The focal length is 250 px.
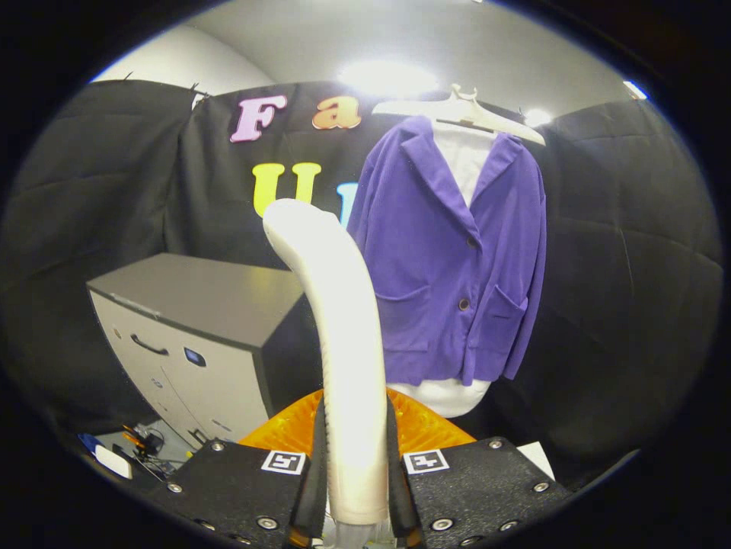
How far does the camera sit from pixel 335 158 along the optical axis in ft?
3.079

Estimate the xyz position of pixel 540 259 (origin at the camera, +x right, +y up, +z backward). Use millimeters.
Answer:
(339, 37, -397)

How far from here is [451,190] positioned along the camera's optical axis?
15.33 inches

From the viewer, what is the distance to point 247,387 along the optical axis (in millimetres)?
301

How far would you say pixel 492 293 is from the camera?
0.402 metres

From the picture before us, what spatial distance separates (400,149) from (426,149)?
1.90 inches

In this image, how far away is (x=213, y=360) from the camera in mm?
292

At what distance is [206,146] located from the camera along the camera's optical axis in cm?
86.5

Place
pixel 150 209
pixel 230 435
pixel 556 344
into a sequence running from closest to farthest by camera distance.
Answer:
pixel 230 435, pixel 556 344, pixel 150 209

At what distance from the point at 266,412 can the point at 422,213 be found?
461mm

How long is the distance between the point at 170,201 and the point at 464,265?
4.171 ft

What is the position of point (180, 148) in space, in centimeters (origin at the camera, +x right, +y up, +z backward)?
(-90.9, 74.5, -82.9)

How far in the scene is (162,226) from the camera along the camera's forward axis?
87.8 centimetres

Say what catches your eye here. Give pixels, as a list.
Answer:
- steamer handle (336, 320)

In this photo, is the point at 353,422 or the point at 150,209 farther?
the point at 150,209

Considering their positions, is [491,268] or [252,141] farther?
[252,141]

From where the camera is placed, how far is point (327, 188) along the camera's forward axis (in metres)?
0.968

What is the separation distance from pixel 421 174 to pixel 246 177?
0.866 metres
